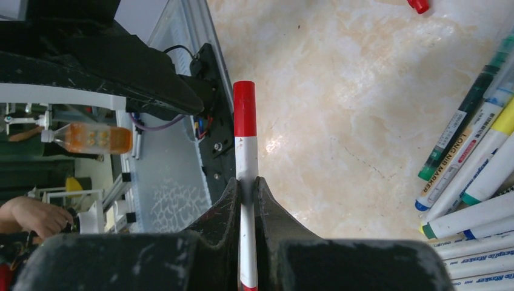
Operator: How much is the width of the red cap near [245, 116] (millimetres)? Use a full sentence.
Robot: A gripper closing on the red cap near [245, 116] needs an opening of about 12 millimetres.
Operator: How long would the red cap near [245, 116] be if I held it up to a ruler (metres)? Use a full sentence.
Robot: The maximum extent of the red cap near [245, 116] is roughly 0.030 metres.
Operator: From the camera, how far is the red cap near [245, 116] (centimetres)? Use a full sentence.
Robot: Seen from the camera, the red cap near [245, 116] lies at a depth of 14.2 centimetres.
